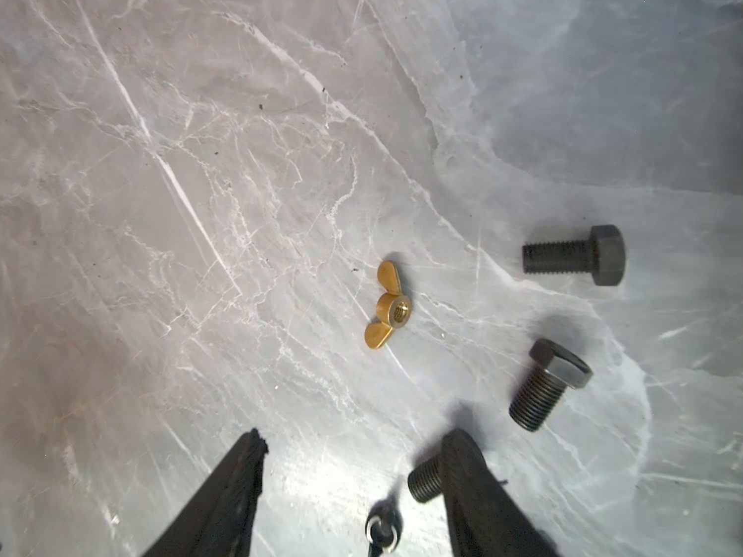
Prompt: An arrow in the image starts at the black screw located at (560, 370) and ends at the brass wing nut located at (395, 306). Ignoring vertical movement, which way does it point, left or right?
Response: Left

Prompt: If this photo were flipped vertically, which side would the black screw located at (560, 370) be on, right or left?
Response: Right

Prompt: Would sliding the brass wing nut located at (395, 306) a little leftward in the image bring it nearer to the black bolt located at (596, 255)?
Response: No

Prompt: Reading the image from its top edge downward, does the black screw located at (560, 370) come after the black bolt located at (596, 255)?
Response: Yes

